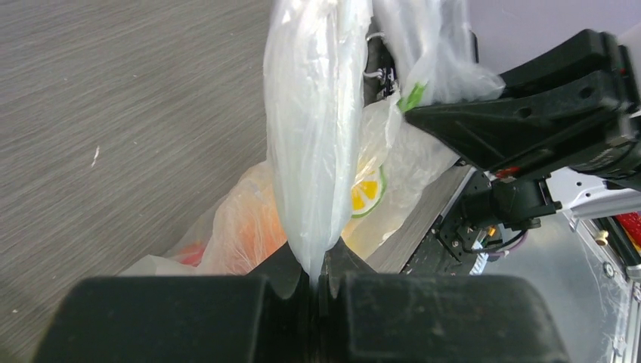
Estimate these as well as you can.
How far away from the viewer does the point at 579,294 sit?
27.5 in

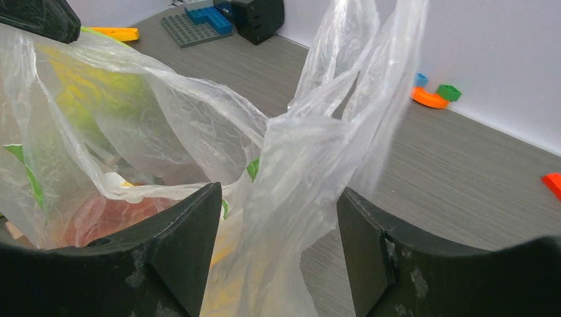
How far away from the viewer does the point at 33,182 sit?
7.5 in

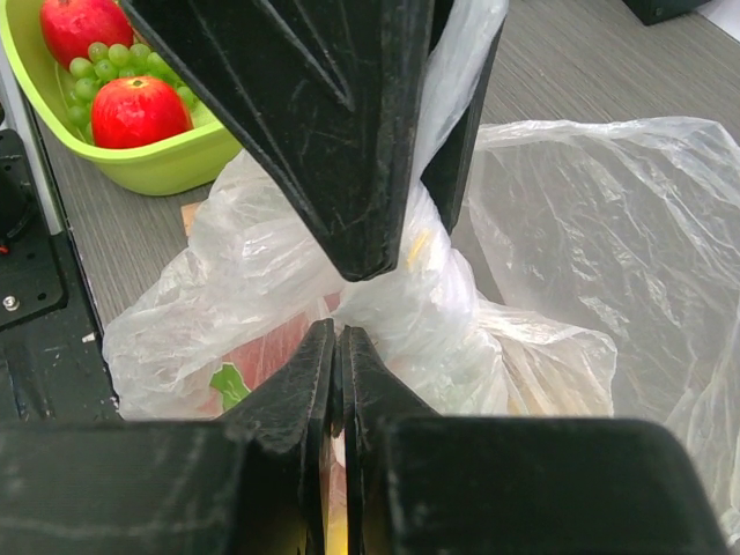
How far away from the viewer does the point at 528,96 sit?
19.9 in

